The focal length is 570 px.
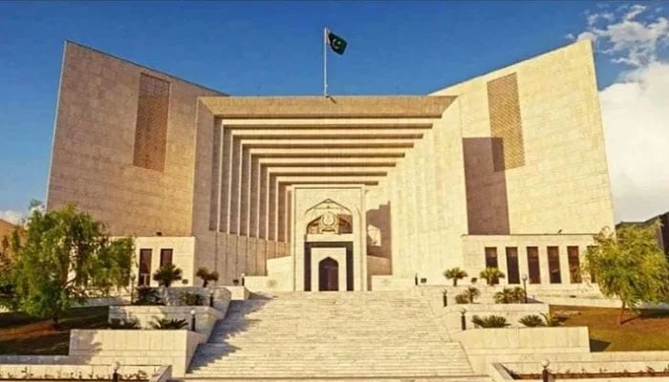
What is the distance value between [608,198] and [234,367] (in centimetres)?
3107

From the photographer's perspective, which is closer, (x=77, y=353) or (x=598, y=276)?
(x=77, y=353)

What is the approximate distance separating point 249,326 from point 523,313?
11.2m

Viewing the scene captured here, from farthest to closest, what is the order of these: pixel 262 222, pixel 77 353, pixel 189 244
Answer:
pixel 262 222 → pixel 189 244 → pixel 77 353

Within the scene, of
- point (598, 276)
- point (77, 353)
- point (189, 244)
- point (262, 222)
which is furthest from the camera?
point (262, 222)

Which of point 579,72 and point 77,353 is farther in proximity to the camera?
point 579,72

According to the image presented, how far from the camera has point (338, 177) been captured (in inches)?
1839

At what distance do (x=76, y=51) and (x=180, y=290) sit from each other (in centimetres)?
2303

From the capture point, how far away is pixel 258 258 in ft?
142

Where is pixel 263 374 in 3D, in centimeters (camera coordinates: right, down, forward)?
(-235, 608, 1869)

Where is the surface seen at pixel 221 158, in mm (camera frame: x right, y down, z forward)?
(-8470, -2466, 42281)

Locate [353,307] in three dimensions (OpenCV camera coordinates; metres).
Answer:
(0.86, 5.43, 26.22)

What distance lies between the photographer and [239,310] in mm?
25859

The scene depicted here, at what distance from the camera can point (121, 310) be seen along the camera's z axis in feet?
72.0

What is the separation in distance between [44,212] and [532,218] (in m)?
34.4

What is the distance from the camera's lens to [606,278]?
2595cm

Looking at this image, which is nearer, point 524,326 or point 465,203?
point 524,326

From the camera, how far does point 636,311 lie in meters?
27.1

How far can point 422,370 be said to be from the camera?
1905cm

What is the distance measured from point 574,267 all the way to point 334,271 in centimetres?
1623

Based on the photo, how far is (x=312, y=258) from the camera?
131 ft

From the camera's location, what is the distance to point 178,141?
45.8 metres

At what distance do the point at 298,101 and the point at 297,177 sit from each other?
22.8 feet
